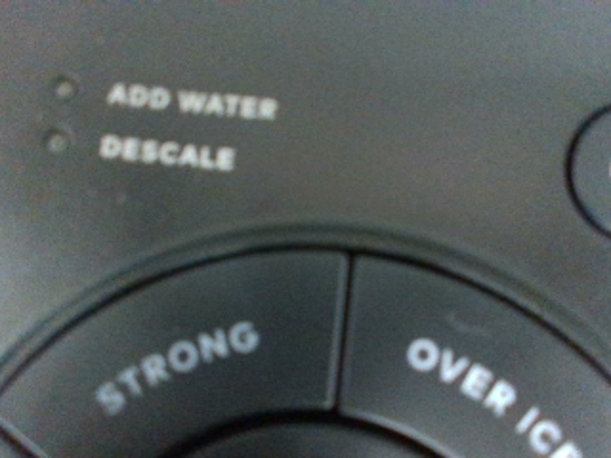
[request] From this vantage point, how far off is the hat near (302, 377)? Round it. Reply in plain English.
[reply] I can't spot any hat.
